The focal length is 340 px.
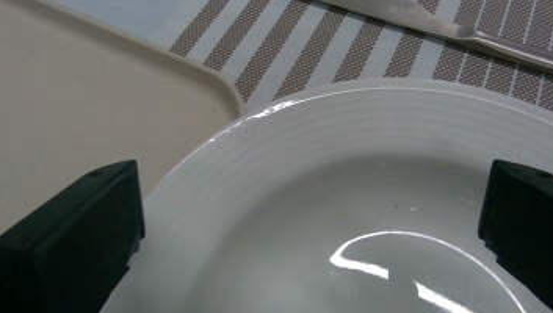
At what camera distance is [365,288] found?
12.9cm

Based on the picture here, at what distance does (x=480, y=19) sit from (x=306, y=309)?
18.0 centimetres

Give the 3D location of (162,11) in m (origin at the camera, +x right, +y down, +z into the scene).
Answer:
(-0.068, -0.087, 0.201)

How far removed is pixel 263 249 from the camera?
0.419ft

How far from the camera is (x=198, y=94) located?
0.569 feet

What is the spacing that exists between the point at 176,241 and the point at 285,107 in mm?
63

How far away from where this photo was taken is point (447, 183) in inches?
5.13

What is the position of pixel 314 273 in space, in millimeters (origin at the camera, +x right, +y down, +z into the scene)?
(14, 44, 131)

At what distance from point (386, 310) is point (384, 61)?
121mm

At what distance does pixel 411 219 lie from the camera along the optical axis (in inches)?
5.35

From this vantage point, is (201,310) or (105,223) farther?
(201,310)

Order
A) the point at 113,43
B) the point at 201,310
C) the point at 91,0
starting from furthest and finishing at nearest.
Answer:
the point at 91,0 > the point at 113,43 > the point at 201,310

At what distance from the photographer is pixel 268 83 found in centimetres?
17.7

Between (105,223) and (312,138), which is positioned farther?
(312,138)

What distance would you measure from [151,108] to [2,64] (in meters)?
0.095

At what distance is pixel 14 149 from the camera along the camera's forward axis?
166 mm

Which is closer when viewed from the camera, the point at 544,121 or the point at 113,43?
the point at 544,121

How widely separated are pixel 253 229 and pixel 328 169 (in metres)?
0.035

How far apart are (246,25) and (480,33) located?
4.95 inches

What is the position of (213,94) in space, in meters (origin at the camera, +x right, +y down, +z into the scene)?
(-0.031, -0.031, 0.171)

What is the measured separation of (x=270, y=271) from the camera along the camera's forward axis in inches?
5.07

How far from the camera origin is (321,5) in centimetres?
19.8

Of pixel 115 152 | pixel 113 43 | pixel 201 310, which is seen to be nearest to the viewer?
pixel 201 310
